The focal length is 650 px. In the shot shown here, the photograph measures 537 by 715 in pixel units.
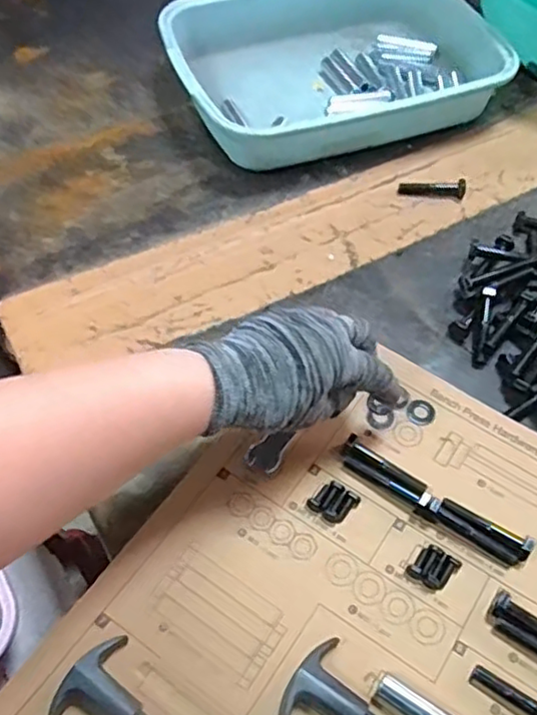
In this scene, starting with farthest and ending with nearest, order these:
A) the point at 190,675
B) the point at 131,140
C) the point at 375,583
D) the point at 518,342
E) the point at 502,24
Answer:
the point at 502,24 > the point at 131,140 > the point at 518,342 > the point at 375,583 > the point at 190,675

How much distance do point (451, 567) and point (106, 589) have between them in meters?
0.21

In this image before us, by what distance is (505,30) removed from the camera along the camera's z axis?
2.382ft

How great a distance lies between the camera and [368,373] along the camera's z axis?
38.4 cm

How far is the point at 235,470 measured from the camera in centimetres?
42.6

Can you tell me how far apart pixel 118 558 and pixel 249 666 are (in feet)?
0.33

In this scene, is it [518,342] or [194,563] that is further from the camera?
[518,342]

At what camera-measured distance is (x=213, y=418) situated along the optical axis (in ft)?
1.11

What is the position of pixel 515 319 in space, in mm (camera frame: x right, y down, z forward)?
(194, -29, 513)

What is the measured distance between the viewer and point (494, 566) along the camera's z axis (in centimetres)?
39.7

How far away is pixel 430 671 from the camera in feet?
1.18

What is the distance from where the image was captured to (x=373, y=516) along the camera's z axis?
41.3 cm

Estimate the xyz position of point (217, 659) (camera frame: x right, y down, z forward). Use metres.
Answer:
(-0.029, 0.173, 0.360)

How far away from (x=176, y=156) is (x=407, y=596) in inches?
18.24

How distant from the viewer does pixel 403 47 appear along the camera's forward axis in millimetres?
761

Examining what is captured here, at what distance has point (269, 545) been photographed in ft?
1.31

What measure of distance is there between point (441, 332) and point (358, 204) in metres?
0.16

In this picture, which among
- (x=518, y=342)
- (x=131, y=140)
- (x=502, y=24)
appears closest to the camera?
(x=518, y=342)

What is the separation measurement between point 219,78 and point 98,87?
0.13 metres

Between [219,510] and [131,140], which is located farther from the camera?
[131,140]

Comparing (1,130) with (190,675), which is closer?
(190,675)

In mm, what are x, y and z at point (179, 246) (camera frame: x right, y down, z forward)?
(-77, -95, 574)

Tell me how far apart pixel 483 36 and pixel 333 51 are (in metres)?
0.16
